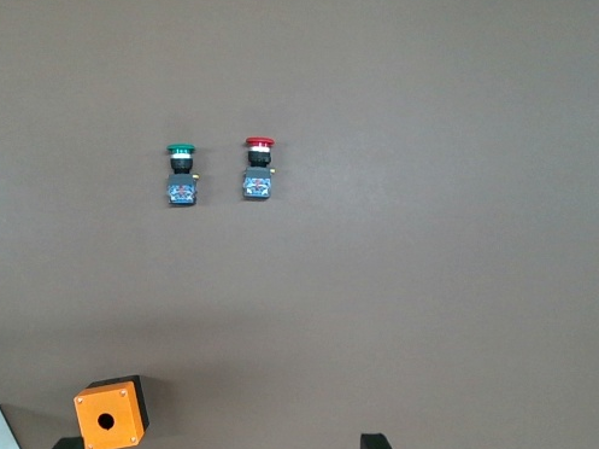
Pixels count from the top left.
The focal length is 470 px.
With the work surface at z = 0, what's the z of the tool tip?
Roughly 49.3 centimeters
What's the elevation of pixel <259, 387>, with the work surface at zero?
Roughly 0.0 centimeters
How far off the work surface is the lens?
Roughly 65.0 centimeters
